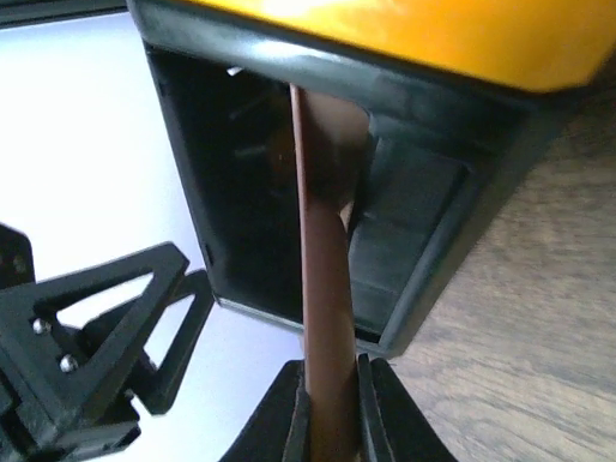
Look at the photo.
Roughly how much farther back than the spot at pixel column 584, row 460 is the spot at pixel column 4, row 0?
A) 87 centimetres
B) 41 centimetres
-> B
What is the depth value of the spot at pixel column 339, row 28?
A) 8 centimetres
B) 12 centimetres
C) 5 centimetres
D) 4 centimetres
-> C
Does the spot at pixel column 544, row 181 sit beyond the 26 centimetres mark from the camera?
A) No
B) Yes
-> A
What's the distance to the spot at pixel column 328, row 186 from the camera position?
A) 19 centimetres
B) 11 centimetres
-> B
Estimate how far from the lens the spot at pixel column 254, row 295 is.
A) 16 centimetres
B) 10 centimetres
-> A
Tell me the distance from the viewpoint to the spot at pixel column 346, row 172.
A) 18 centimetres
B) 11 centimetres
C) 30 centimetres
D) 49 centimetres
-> B
